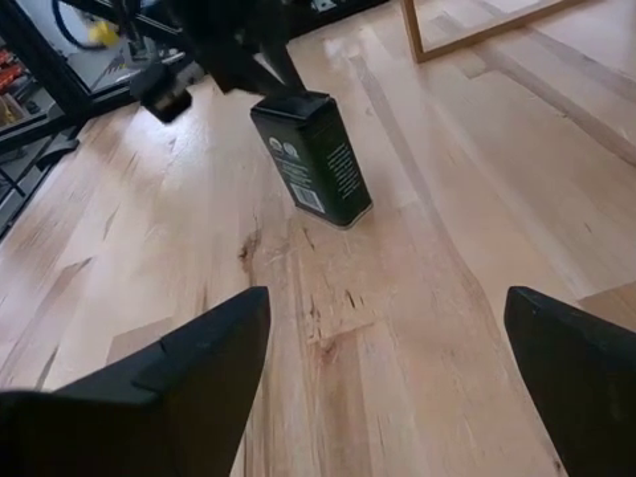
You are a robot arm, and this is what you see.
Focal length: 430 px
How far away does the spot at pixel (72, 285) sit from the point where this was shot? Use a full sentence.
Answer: From the lens, the spot at pixel (72, 285) is about 14.4 inches away.
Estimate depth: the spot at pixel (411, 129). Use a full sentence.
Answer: The distance from the camera to the spot at pixel (411, 129) is 13.7 inches.
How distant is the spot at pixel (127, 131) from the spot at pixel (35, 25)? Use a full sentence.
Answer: The distance from the spot at pixel (35, 25) to the spot at pixel (127, 131) is 8.5 inches.
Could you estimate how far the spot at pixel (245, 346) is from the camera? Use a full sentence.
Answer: The camera's distance to the spot at pixel (245, 346) comes out to 3.4 inches.
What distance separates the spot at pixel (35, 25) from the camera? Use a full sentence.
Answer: The distance between the lens and the spot at pixel (35, 25) is 25.2 inches.
